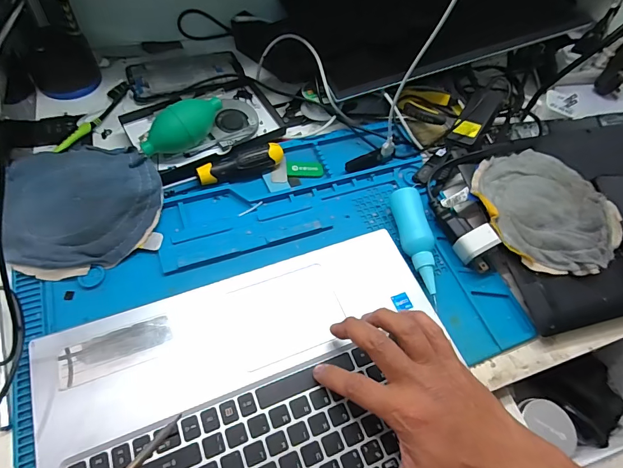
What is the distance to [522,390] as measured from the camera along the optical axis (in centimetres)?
44.7

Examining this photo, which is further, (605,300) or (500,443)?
(605,300)

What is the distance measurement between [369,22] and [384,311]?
424 mm

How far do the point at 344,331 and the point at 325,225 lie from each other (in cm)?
14.0

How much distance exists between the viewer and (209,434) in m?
0.305

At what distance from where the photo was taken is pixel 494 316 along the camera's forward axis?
0.399 metres

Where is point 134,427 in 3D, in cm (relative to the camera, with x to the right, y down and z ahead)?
(-14.5, 15.8, 30.3)

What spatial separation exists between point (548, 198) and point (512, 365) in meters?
0.192

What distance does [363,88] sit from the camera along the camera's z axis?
46.3 cm

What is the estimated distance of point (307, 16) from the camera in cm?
55.3

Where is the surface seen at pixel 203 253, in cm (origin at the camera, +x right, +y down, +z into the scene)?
(-11.3, 2.0, 38.9)

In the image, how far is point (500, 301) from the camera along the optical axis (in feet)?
1.347

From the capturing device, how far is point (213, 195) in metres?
0.433

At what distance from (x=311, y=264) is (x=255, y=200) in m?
0.103

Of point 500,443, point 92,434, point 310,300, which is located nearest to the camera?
point 500,443

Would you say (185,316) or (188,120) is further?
(188,120)

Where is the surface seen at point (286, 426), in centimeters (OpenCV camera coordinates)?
(-2.1, 16.1, 31.5)

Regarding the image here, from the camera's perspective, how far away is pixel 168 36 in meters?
0.561

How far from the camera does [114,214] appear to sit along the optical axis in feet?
1.270

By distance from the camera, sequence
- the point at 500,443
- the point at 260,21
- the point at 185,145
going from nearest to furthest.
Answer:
the point at 500,443 → the point at 185,145 → the point at 260,21

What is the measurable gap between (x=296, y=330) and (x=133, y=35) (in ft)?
1.608

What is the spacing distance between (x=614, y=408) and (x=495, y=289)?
0.668ft

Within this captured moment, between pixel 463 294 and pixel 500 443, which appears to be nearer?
pixel 500 443
